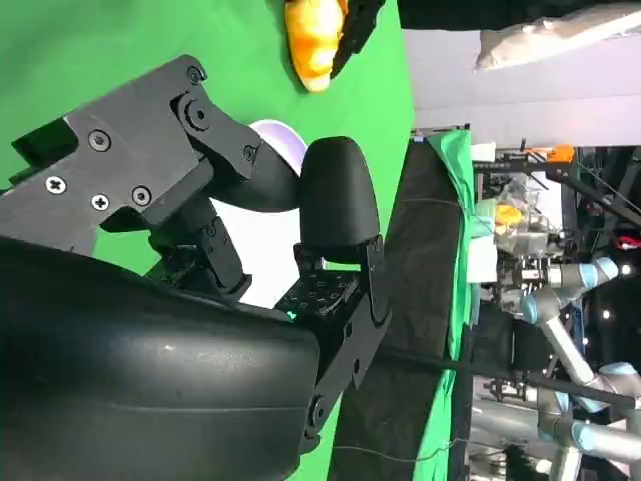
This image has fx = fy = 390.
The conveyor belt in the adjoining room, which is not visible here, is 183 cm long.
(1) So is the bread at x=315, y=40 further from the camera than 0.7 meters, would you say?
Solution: no
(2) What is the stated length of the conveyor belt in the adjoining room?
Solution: 183 cm.
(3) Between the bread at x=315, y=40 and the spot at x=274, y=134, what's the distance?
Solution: 0.104 meters
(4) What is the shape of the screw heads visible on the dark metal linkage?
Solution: Round.
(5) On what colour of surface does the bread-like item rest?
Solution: A green surface.
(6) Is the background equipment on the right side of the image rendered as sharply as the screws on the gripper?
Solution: No, it is blurrier.
